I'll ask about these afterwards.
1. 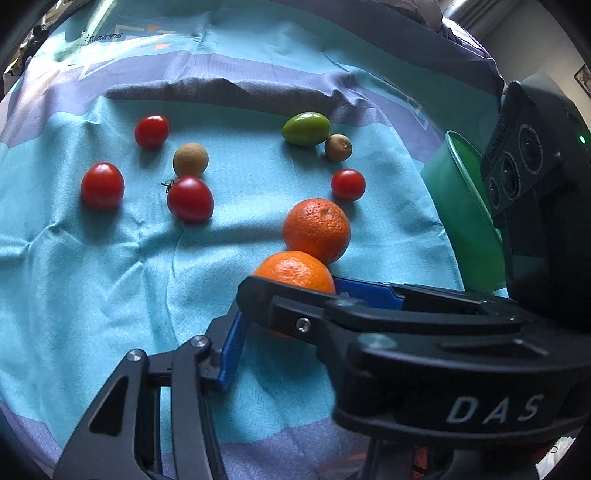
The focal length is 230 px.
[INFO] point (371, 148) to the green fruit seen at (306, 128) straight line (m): 0.076
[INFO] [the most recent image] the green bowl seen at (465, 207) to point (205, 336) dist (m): 0.202
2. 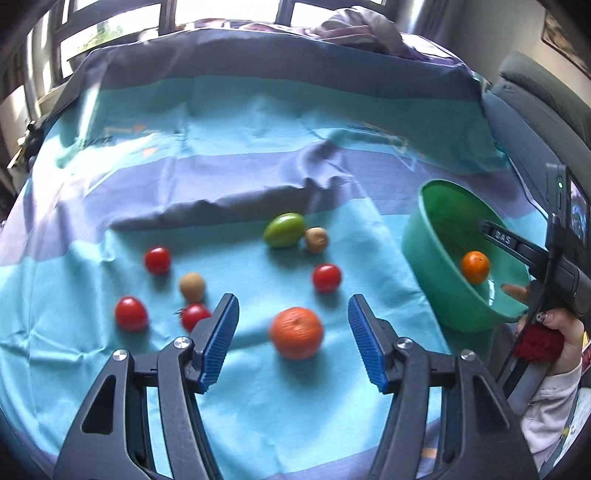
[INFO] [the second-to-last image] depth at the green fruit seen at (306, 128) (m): 0.179
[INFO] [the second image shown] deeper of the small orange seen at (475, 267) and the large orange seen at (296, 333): small orange
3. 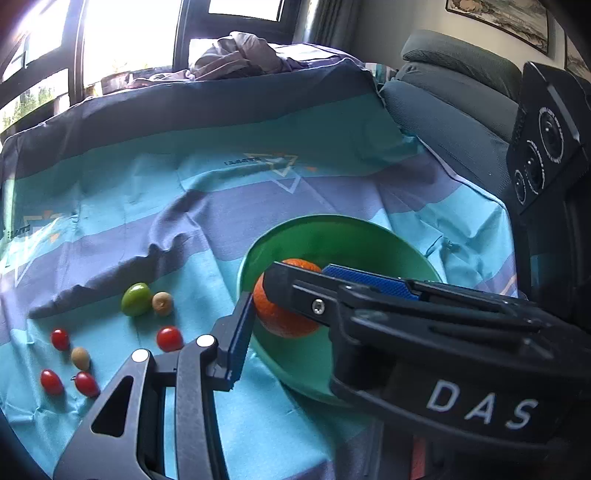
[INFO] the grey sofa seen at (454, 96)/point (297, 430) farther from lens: grey sofa seen at (454, 96)
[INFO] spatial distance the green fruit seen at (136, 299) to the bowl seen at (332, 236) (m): 0.244
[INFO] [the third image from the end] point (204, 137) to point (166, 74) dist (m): 0.106
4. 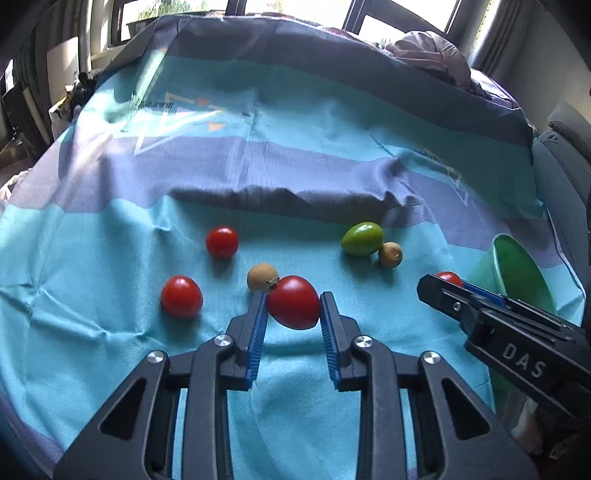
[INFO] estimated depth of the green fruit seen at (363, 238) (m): 0.210
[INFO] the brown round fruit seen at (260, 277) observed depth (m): 0.168
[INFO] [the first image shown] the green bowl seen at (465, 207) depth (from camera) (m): 0.149
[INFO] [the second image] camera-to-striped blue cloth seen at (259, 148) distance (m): 0.347
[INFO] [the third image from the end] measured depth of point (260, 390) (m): 0.150
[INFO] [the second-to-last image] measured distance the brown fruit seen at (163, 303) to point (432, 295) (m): 0.242
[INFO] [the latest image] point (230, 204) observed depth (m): 0.200
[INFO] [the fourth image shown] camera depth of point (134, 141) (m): 0.256
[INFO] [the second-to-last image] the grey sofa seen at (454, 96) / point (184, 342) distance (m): 1.028
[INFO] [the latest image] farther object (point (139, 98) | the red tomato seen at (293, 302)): point (139, 98)
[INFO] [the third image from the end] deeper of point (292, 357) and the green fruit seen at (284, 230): green fruit seen at (284, 230)
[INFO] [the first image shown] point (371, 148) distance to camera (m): 0.212
